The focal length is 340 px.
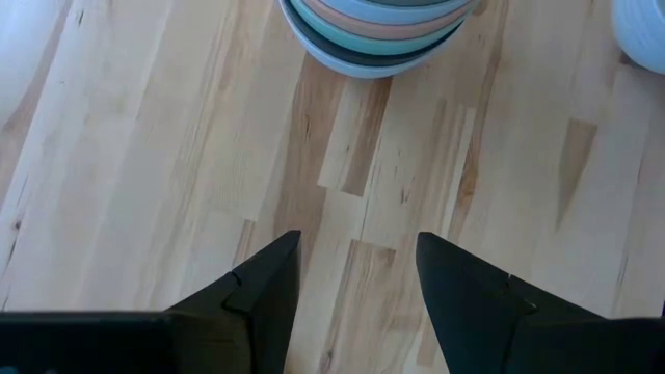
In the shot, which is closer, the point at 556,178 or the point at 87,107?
the point at 87,107

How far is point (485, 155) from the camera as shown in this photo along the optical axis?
13.02 inches

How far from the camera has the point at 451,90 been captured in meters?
0.33

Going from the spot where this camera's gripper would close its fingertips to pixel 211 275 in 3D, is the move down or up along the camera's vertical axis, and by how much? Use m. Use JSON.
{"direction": "down", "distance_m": 0.060}

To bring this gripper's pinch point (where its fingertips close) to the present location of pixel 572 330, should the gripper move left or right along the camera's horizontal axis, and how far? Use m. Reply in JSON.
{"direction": "right", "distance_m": 0.022}

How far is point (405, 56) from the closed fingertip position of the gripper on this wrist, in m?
0.16

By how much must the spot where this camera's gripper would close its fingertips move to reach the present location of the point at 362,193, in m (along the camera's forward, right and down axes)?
(0.211, 0.016, -0.015)

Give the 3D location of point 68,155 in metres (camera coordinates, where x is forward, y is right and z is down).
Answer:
(0.306, -0.245, -0.032)

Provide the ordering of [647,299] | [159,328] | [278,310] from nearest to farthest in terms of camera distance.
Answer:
1. [159,328]
2. [278,310]
3. [647,299]

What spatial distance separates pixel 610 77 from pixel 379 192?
0.886 feet

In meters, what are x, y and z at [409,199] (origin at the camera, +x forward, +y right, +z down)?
(0.324, 0.072, 0.010)

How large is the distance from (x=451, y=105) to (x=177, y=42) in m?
0.27

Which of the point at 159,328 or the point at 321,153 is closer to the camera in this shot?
the point at 159,328

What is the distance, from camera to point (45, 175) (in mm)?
304

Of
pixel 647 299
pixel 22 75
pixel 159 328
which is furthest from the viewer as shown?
pixel 647 299

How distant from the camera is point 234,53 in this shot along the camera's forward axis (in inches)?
12.64

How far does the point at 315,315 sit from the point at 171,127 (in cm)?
22.1

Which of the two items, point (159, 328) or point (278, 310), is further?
point (278, 310)

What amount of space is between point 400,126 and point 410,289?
0.16 meters

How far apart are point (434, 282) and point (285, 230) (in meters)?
0.24

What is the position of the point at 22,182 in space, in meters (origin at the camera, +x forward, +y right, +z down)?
(0.303, -0.284, -0.007)

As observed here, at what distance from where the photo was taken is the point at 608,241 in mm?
334

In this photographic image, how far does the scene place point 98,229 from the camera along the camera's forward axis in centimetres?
30.4

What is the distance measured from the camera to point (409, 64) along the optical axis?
24.2cm

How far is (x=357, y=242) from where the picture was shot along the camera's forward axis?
31.8 centimetres

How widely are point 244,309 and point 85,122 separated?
33.8 centimetres

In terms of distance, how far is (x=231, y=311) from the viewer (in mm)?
60
